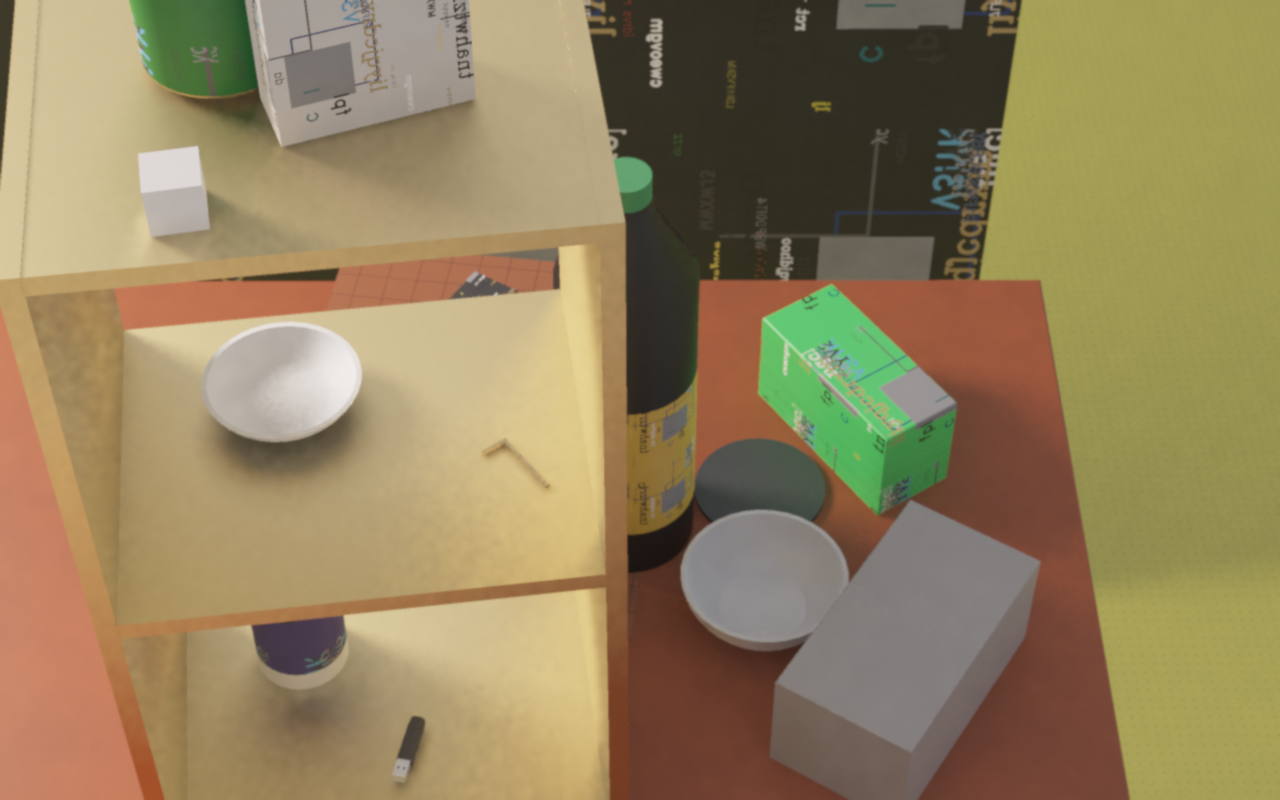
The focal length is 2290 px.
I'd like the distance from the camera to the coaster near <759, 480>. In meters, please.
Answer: 1.56
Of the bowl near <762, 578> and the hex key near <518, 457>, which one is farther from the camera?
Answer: bowl
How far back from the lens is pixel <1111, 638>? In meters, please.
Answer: 2.39
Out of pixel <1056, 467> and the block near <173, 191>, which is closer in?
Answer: block near <173, 191>
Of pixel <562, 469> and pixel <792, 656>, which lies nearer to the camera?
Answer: pixel <562, 469>
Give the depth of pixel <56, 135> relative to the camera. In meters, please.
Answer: 1.04
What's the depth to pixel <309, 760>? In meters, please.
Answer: 1.40
